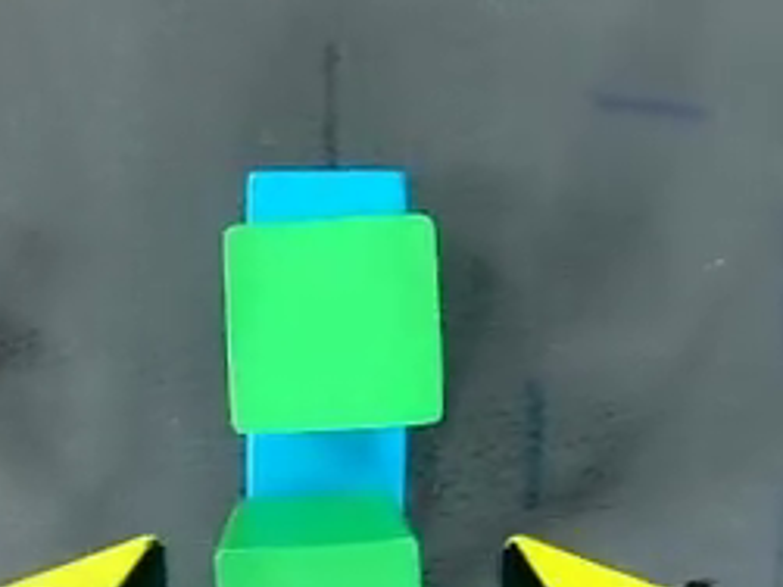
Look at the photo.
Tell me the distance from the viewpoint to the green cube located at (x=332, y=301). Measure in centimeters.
Its depth is about 9.0 cm.
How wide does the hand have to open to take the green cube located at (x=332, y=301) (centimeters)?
I'd put it at 2.9 cm.
